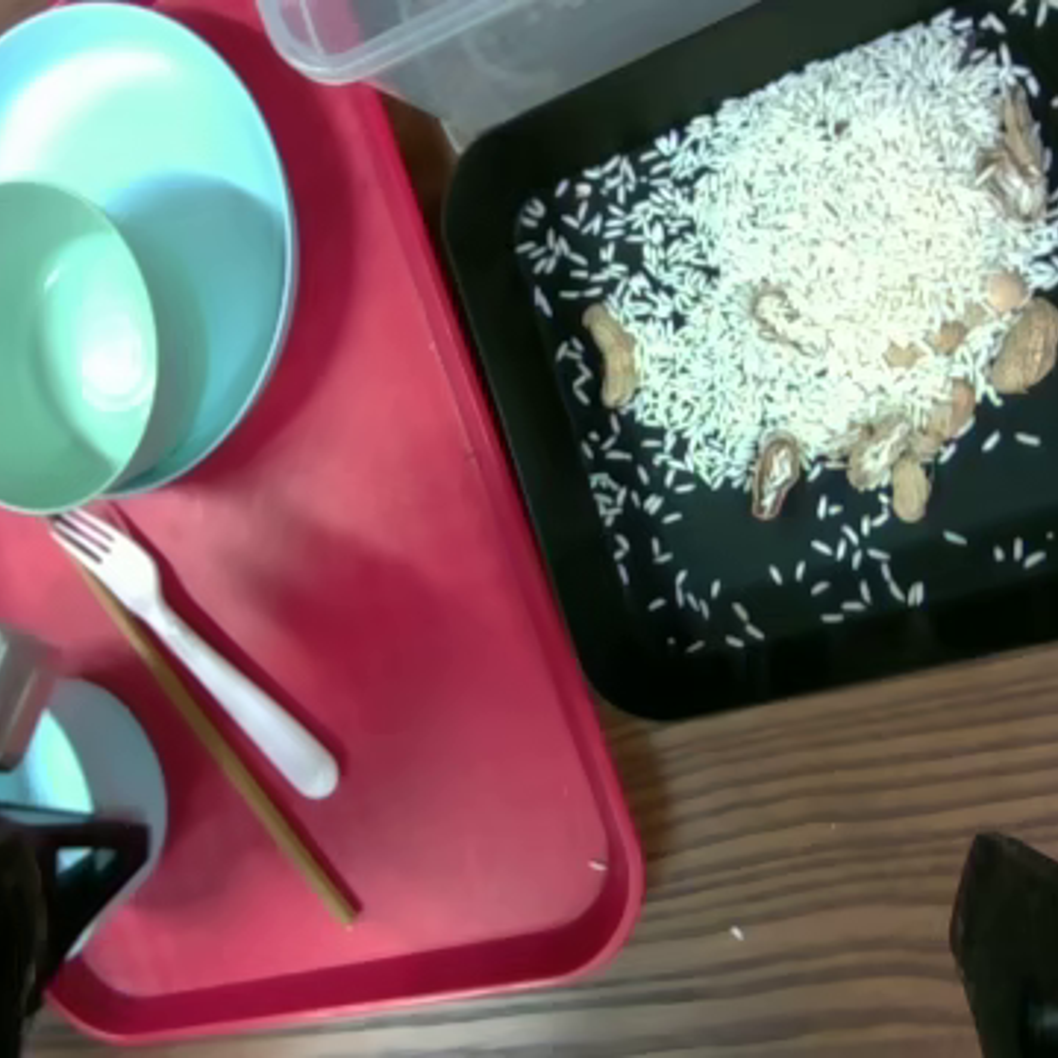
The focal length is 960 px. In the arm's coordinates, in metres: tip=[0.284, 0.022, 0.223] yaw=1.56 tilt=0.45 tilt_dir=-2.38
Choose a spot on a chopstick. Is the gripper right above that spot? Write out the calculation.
Chopstick: pixel (168, 680)
Going straight down, the gripper lands at: (729, 560)
Gap right in the picture ~ -0.226 m
Gap up in the picture ~ -0.061 m
Picture right, in the arm's axes = (cos(yaw), sin(yaw)) = (cos(1.56), sin(1.56)) = (0.011, 1.000)
Picture up, in the arm's axes = (-sin(yaw), cos(yaw)) = (-1.000, 0.011)
Move = gap right * picture right + gap up * picture up = -0.226 * (0.011, 1.000) + (-0.061) * (-1.000, 0.011) = (0.059, -0.227) m
Goal = tip + move = (0.284, 0.022) + (0.059, -0.227) = (0.343, -0.205) m
Distance to move = sqrt(0.059**2 + (-0.227)**2) = 0.235 m
Lined up (within 0.02 m)? 0.235 >= 0.02, so no
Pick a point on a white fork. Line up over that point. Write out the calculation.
White fork: pixel (104, 548)
Going straight down, the gripper lands at: (729, 560)
Gap right in the picture ~ -0.255 m
Gap up in the picture ~ -0.008 m
Picture right, in the arm's axes = (cos(yaw), sin(yaw)) = (cos(1.56), sin(1.56)) = (0.011, 1.000)
Picture up, in the arm's axes = (-sin(yaw), cos(yaw)) = (-1.000, 0.011)
Move = gap right * picture right + gap up * picture up = -0.255 * (0.011, 1.000) + (-0.008) * (-1.000, 0.011) = (0.005, -0.255) m
Goal = tip + move = (0.284, 0.022) + (0.005, -0.255) = (0.289, -0.233) m
Distance to move = sqrt(0.005**2 + (-0.255)**2) = 0.255 m
Already lined up (within 0.02 m)? 0.255 >= 0.02, so no
